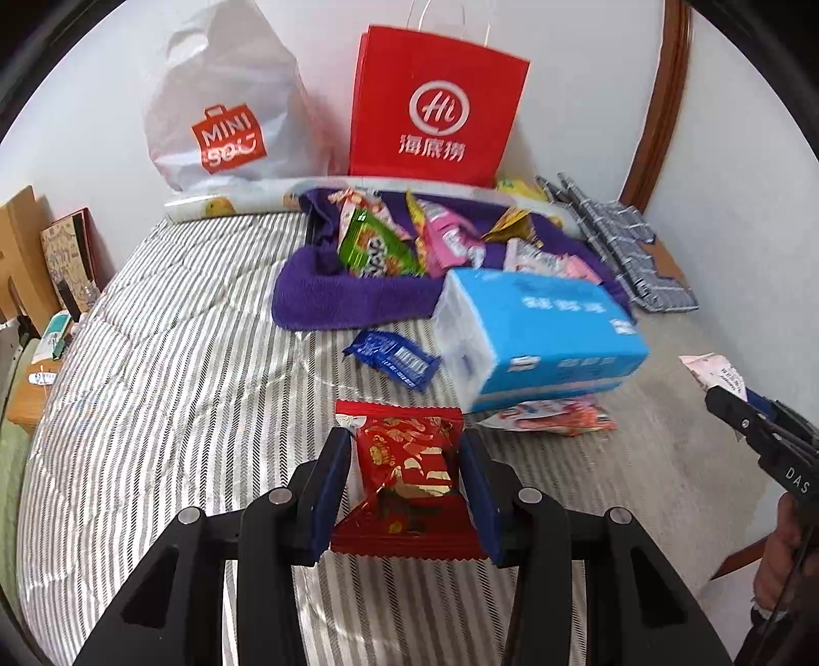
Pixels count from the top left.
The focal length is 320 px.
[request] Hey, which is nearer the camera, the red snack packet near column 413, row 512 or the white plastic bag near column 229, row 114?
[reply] The red snack packet
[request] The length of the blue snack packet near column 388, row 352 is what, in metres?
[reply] 0.058 m
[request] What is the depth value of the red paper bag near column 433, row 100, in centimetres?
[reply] 32.1 cm
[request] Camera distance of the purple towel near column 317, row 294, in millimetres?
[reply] 210 mm
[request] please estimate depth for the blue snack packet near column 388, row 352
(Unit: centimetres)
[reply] 19.6 cm
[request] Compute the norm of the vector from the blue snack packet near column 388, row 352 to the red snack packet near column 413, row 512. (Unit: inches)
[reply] 4.4 in
